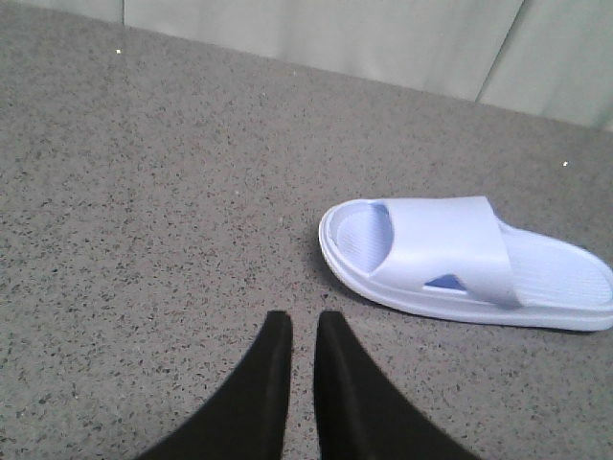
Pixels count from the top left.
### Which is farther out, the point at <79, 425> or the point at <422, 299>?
point at <422, 299>

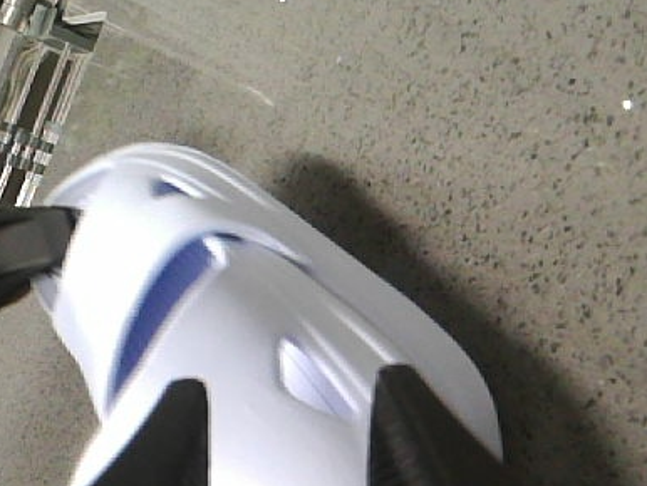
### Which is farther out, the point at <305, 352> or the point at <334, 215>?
point at <334, 215>

